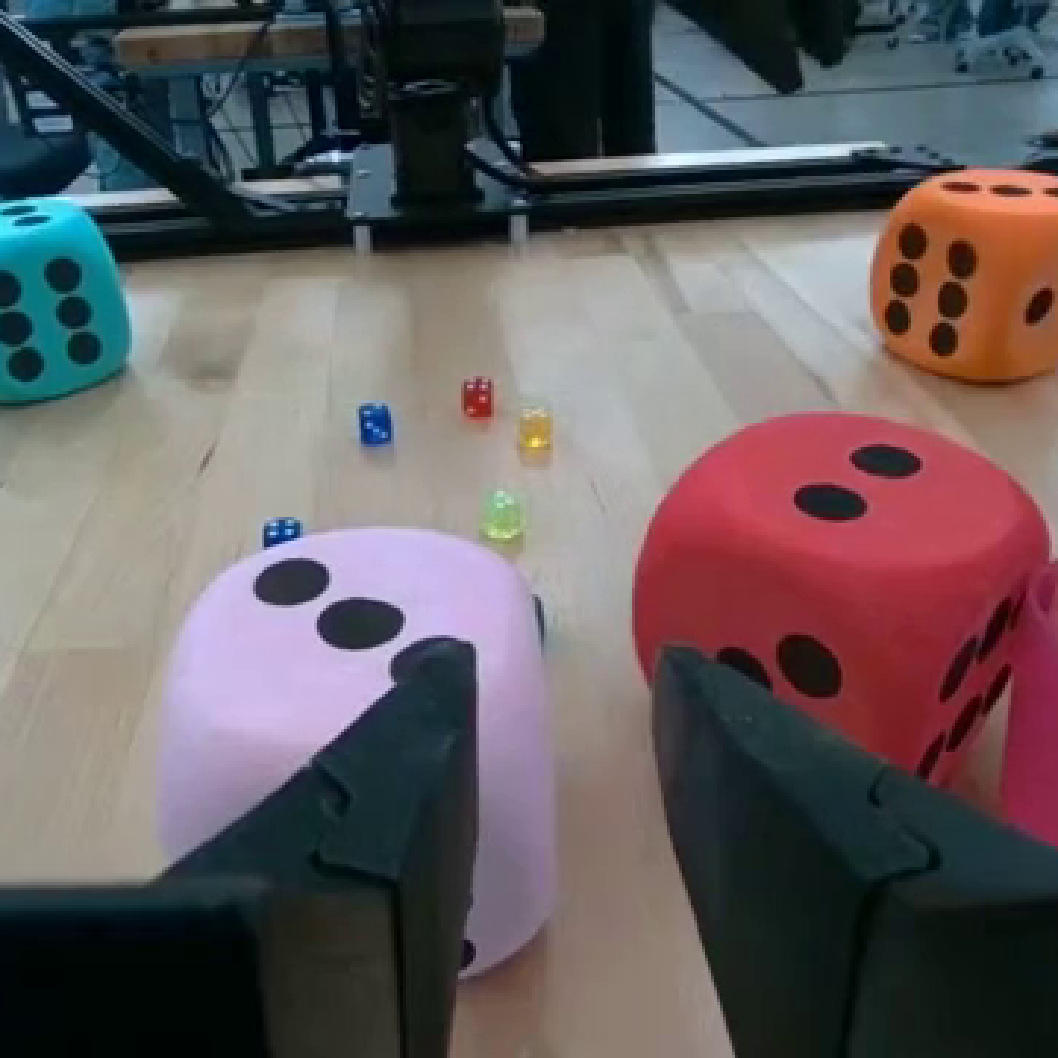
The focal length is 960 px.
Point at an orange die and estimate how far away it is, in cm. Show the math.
Pixel: (997, 263)
Opposite edges: (996, 171), (996, 380)
Apparent size = 380 - 171 = 209 px
Actual size ≈ 9.8 cm
Depth = focal length × actual size / apparent size = 960 × 9.8 / 209 = 45.0 cm
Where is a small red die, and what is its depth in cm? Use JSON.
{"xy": [480, 401], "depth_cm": 44.2}
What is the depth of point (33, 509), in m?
0.394
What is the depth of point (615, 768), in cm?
26.9
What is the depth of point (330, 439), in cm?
43.4
